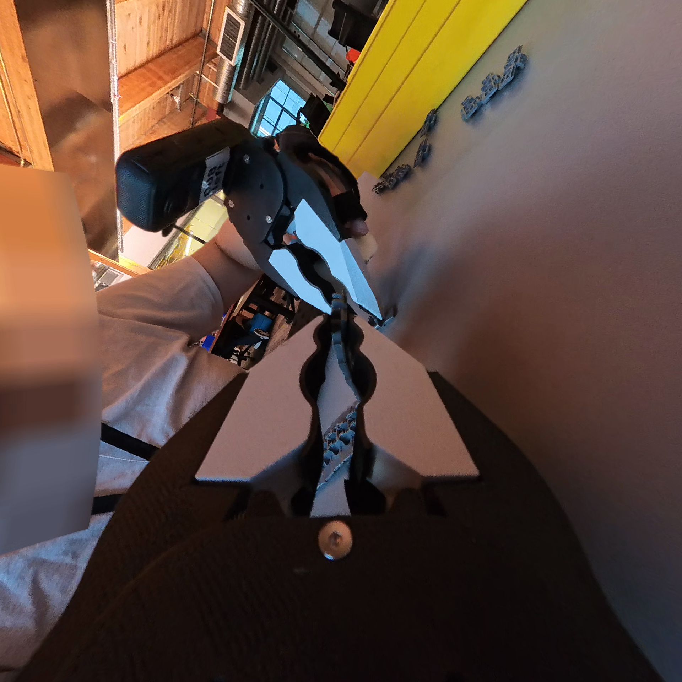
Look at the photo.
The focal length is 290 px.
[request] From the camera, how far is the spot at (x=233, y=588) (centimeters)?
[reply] 4.5 cm
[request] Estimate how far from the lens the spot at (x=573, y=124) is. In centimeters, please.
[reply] 15.0 cm
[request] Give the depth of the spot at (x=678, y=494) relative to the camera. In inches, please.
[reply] 2.7 in
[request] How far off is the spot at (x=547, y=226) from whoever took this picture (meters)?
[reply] 0.135 m
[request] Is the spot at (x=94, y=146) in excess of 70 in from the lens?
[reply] yes
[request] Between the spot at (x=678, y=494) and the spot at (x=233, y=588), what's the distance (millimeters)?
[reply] 100 mm
